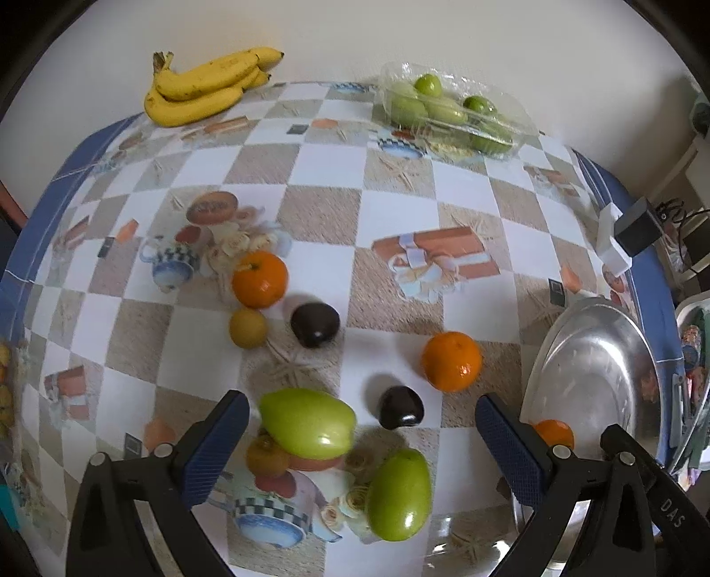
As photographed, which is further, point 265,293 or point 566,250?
point 566,250

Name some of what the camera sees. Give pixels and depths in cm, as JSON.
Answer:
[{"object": "dark fruit", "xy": [401, 412], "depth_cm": 14.3}, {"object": "small yellow fruit", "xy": [248, 326], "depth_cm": 15.2}]

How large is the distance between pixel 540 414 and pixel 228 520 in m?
0.234

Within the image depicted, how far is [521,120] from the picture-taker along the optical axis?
0.235 m

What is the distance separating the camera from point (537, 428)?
0.144m

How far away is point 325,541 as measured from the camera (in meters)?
0.127

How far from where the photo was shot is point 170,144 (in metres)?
0.239

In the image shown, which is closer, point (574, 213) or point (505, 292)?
point (505, 292)

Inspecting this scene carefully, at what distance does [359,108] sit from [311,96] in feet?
0.250

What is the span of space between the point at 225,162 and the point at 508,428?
30.9 centimetres

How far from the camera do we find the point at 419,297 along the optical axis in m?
0.189

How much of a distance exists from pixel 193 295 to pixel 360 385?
13.8cm

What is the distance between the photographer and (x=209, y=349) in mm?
165

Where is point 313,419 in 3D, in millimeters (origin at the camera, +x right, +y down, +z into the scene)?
(-23, 52, 125)

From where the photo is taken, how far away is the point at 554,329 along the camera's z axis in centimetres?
15.4

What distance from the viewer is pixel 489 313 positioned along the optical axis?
18.9 cm

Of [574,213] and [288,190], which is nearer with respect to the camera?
[288,190]

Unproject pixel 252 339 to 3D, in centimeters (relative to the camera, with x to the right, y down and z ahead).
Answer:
(-6.4, 1.6, 15.4)
